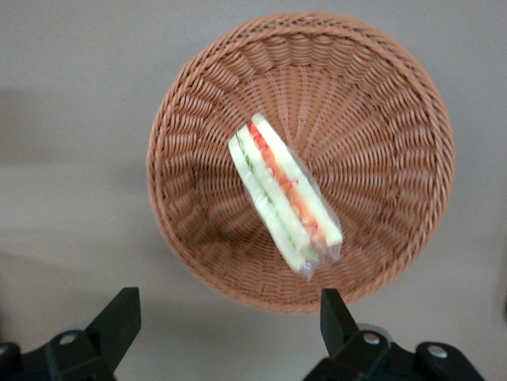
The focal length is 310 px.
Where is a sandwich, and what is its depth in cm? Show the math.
Position in the image: (285, 199)
Edge pixels: (258, 211), (313, 178)
Span in pixels = √((313 − 258)² + (211 − 178)²) = 64 px
Physical span ≈ 5.4 cm
Depth = focal length × physical span ÷ span in pixels = 310 × 5.4 ÷ 64 = 26.2 cm
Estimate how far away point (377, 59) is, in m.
0.27
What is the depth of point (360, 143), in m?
0.32
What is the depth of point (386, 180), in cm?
33.5
